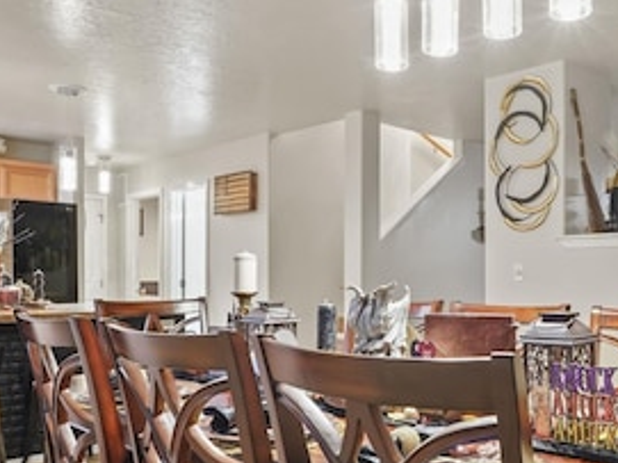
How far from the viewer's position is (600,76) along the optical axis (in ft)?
13.9

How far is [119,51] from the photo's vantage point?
171 inches

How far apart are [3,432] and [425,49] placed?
3385 millimetres

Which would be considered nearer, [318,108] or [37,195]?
[318,108]

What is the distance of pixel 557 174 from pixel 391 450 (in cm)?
350

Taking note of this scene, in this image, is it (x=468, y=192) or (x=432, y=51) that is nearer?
(x=432, y=51)

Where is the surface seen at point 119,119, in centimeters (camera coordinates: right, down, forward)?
(-151, -90, 619)

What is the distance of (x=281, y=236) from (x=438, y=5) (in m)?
4.87

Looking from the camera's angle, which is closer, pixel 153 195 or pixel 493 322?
pixel 493 322

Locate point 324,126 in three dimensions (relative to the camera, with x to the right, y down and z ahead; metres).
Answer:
(0.21, -0.97, 6.64)

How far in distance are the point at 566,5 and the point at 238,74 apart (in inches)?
132

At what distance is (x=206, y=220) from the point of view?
741cm

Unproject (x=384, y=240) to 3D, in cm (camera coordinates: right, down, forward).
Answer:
(69, 9, 594)

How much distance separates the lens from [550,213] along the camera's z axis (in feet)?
13.2

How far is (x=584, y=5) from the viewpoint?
5.24 ft

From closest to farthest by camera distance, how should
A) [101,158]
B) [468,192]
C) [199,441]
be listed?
[199,441] → [468,192] → [101,158]

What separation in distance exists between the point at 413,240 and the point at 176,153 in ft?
9.76

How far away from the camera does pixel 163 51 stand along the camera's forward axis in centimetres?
432

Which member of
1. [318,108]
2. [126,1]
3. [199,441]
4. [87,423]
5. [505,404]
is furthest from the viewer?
[318,108]

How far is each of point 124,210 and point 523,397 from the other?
8506mm

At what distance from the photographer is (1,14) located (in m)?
3.84

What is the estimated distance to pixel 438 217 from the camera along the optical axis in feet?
20.8

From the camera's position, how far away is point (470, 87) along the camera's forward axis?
4.77m
